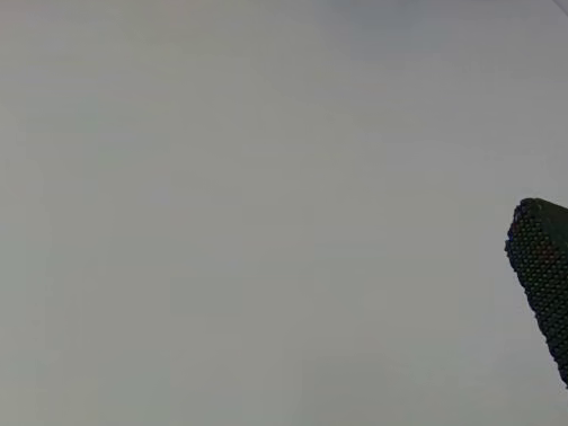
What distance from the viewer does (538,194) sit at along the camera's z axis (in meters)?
0.355

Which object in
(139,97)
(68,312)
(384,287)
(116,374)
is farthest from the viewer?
(139,97)

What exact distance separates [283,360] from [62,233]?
113mm

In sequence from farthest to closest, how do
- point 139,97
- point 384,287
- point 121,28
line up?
1. point 121,28
2. point 139,97
3. point 384,287

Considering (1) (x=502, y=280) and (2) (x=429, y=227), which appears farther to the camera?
(2) (x=429, y=227)

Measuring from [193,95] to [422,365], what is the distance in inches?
8.04

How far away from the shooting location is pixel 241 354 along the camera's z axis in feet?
0.872

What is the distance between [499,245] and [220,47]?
21.2cm

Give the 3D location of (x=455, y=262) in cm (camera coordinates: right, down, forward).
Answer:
(6.9, 2.1, 31.4)

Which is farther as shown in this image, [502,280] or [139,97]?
[139,97]

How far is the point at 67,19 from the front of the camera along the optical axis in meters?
0.467

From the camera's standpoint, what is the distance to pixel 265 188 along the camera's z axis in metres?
0.344

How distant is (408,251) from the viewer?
31.6 centimetres

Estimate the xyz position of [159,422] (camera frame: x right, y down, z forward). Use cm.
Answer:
(-4.2, 7.0, 24.0)

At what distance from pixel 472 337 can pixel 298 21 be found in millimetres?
267

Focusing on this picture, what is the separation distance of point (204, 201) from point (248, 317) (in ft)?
0.241

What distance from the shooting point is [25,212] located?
0.318 metres

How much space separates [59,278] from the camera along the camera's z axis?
0.943 ft

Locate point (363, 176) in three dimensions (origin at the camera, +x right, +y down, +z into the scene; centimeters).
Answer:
(3.6, -1.7, 35.5)

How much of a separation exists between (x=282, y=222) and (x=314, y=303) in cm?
5.0

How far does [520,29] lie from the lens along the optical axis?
485 millimetres

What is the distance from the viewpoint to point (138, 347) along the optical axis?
0.264 m

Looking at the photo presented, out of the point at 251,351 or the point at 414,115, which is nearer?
the point at 251,351
